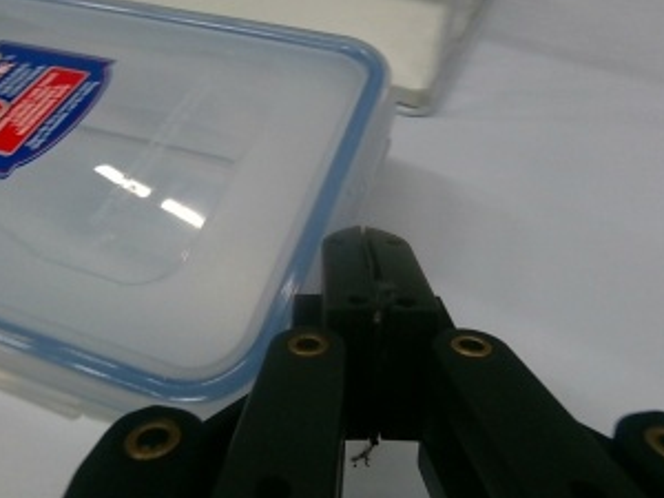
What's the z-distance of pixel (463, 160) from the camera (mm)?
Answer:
212mm
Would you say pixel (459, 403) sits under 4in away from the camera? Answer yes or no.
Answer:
yes
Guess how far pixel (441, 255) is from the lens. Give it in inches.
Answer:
7.2in
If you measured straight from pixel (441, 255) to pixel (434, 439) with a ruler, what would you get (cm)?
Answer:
11.7cm
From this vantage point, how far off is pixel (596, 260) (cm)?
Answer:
18.3cm
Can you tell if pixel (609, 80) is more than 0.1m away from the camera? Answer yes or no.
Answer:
yes
